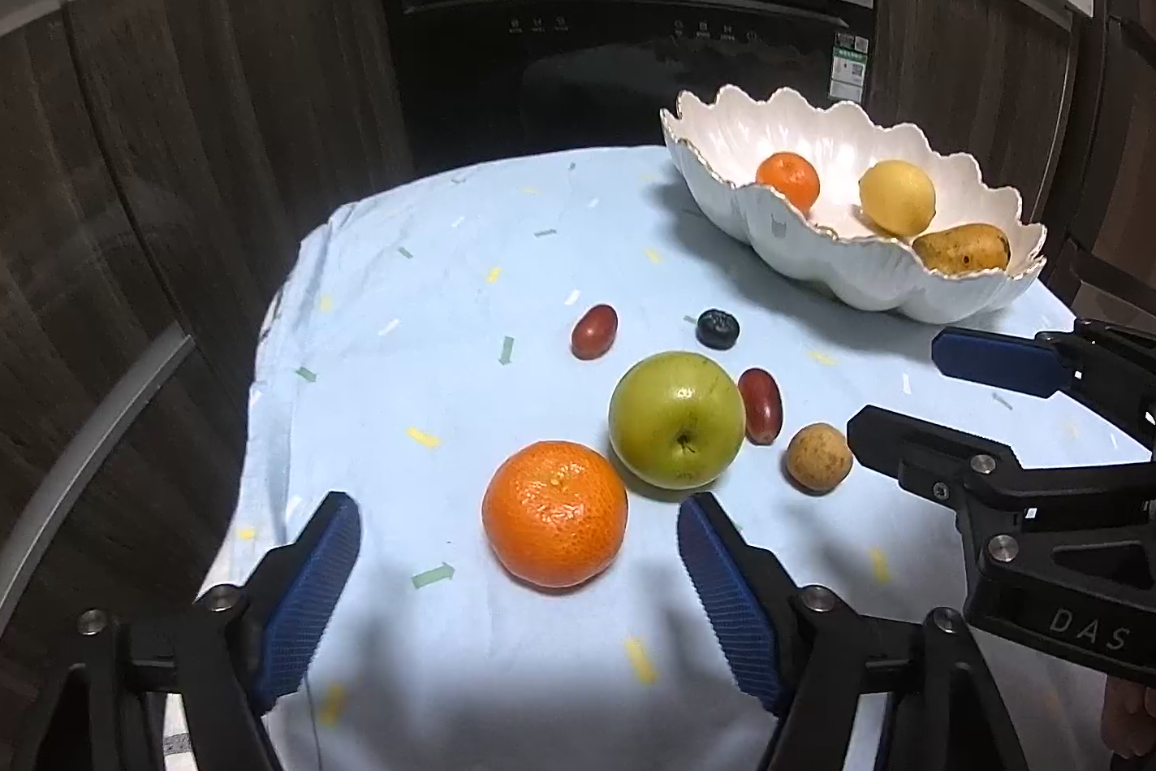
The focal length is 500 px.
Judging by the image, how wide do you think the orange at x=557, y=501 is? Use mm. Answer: It's about 42 millimeters across.
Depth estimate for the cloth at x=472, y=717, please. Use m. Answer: The cloth at x=472, y=717 sits about 0.12 meters away.
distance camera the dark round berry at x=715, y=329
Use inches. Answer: I'd estimate 9 inches.
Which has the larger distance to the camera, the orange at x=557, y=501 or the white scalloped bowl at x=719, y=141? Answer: The white scalloped bowl is further.
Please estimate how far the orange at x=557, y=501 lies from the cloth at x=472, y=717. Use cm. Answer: Looks like 7 centimeters.
